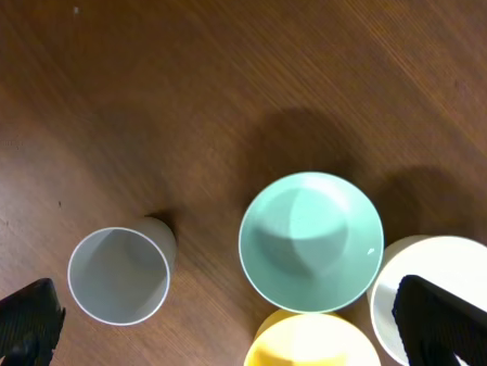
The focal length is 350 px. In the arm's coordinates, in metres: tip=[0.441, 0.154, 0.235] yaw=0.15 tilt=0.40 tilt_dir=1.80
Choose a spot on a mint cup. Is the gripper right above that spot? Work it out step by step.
Mint cup: at (311, 228)
Going straight down, the gripper lands at: (240, 191)
Offset right in the picture ≈ 0.069 m
Offset up in the picture ≈ -0.036 m
Picture right, in the arm's axes = (cos(yaw), sin(yaw)) = (cos(0.15), sin(0.15)) = (0.989, 0.149)
Picture up, in the arm's axes = (-sin(yaw), cos(yaw)) = (-0.149, 0.989)
Move = offset right · picture right + offset up · picture up = 0.069 · (0.989, 0.149) + (-0.036) · (-0.149, 0.989) = (0.074, -0.025) m
New position = tip + move = (0.441, 0.154) + (0.074, -0.025) = (0.515, 0.129) m
Distance to move = √(0.074² + (-0.025)²) = 0.078 m
Lined up (within 0.02 m)? 0.078 ≥ 0.02, so no
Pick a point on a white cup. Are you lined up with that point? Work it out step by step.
White cup: at (124, 257)
Going straight down, the gripper lands at: (240, 191)
Offset right in the picture ≈ -0.113 m
Offset up in the picture ≈ -0.067 m
Picture right, in the arm's axes = (cos(yaw), sin(yaw)) = (cos(0.15), sin(0.15)) = (0.989, 0.149)
Picture up, in the arm's axes = (-sin(yaw), cos(yaw)) = (-0.149, 0.989)
Move = offset right · picture right + offset up · picture up = -0.113 · (0.989, 0.149) + (-0.067) · (-0.149, 0.989) = (-0.102, -0.083) m
New position = tip + move = (0.441, 0.154) + (-0.102, -0.083) = (0.339, 0.071) m
Distance to move = √((-0.102)² + (-0.083)²) = 0.132 m
Lined up (within 0.02 m)? 0.132 ≥ 0.02, so no
